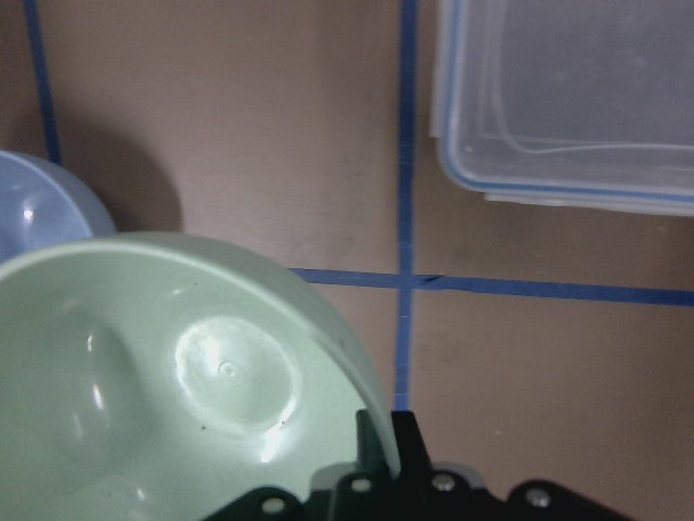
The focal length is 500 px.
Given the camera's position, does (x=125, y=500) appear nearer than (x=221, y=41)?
Yes

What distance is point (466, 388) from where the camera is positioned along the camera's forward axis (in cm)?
34.2

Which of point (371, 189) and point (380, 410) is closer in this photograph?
point (380, 410)

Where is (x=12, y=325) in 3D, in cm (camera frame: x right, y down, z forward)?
(-9.4, 1.9, 13.8)

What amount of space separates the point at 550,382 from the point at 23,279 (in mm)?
304

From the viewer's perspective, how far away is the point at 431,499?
108 millimetres

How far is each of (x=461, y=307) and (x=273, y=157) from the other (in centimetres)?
15.5

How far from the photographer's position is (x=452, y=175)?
23.2cm

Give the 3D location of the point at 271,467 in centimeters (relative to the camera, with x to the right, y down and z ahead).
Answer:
(-3.0, 7.7, 18.4)

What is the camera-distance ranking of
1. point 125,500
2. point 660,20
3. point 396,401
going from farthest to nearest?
1. point 396,401
2. point 660,20
3. point 125,500

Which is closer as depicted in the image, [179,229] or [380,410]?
[380,410]

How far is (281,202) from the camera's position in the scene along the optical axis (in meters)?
0.328

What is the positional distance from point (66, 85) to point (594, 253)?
35.4 cm

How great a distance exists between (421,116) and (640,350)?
7.83 inches

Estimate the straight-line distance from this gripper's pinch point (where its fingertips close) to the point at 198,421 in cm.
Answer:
7.4

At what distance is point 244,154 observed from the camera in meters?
0.323

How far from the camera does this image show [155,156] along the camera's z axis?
33.4cm

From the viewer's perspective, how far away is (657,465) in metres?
0.332

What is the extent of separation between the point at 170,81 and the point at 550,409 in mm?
327

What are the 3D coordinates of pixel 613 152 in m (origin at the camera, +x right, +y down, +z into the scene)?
(0.122, -0.049, 0.234)

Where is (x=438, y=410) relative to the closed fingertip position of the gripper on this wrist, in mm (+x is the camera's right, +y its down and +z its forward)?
(49, 48, 192)

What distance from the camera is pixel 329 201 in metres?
0.323

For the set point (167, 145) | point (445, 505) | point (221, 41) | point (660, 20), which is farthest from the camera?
point (167, 145)

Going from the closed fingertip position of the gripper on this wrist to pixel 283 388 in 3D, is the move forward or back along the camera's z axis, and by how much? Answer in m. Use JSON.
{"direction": "forward", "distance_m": 0.019}

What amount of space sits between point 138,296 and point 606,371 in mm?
287

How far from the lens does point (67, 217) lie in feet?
1.140

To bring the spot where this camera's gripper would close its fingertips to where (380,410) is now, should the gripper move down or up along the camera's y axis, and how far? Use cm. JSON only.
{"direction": "up", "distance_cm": 2.3}
